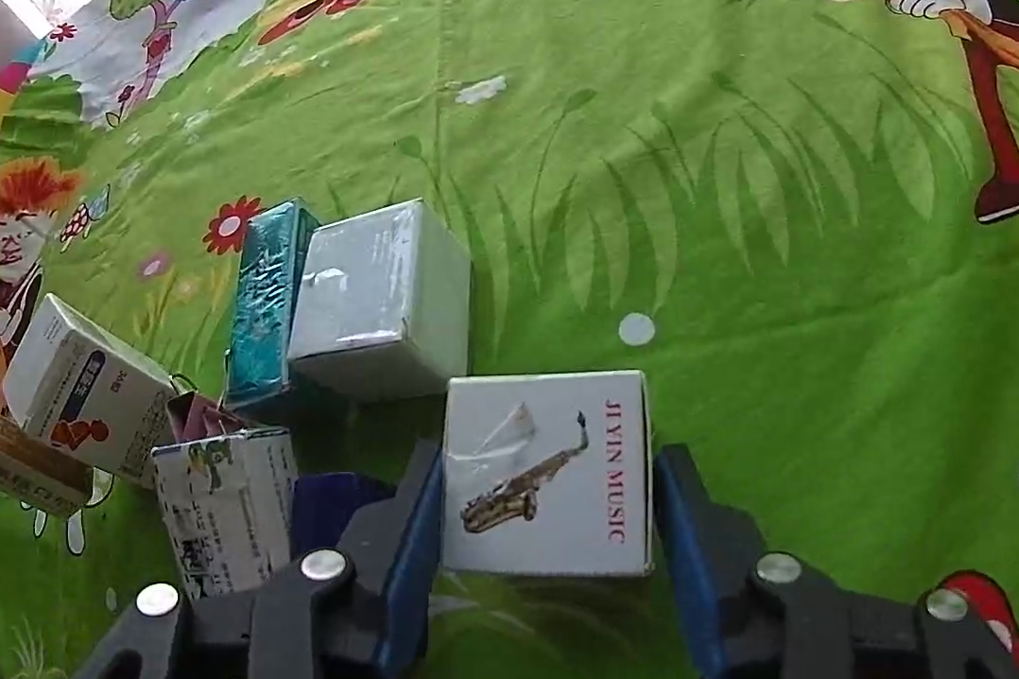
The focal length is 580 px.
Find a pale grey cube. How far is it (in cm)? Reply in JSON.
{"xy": [381, 303], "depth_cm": 14.3}
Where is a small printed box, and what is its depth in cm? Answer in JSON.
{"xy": [225, 505], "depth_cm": 12.1}
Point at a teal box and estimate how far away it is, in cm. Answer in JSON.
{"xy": [271, 303], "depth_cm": 16.0}
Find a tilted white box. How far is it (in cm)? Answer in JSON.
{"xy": [81, 392], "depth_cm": 14.0}
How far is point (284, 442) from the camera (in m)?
0.140
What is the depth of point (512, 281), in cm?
17.8
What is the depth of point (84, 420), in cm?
14.2
